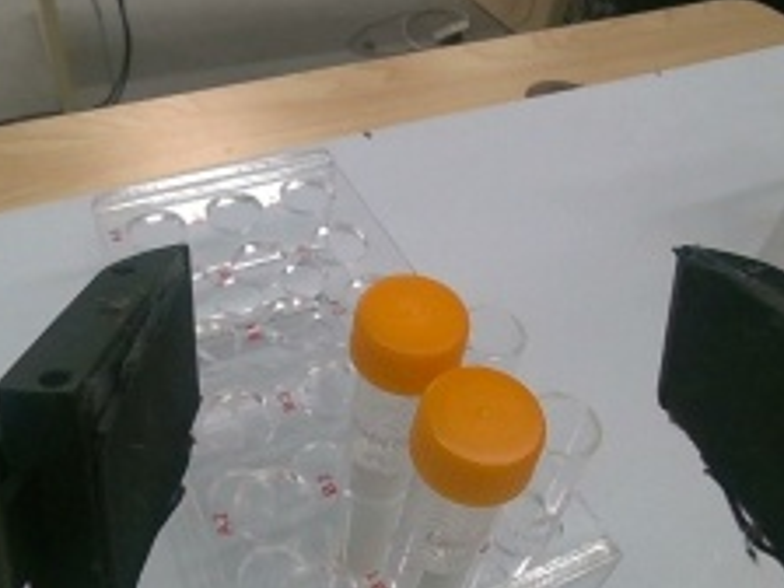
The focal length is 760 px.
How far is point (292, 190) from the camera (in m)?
0.24
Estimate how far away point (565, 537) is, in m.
0.16
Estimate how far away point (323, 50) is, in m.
1.91
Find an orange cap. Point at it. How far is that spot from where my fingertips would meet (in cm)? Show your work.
Where the fingertips would meet: pixel (420, 300), depth ≈ 11.2 cm
Orange cap: pixel (481, 418), depth ≈ 12.0 cm
Forward = object depth − fingertip depth = 12.0 − 11.2 = 0.8 cm
Right of the fingertips ≈ 1.0 cm
Down from the fingertips ≈ 1.9 cm
Total distance = √(forward² + right² + down²) = √(0.8² + 1.0² + 1.9²) = 2.3 cm
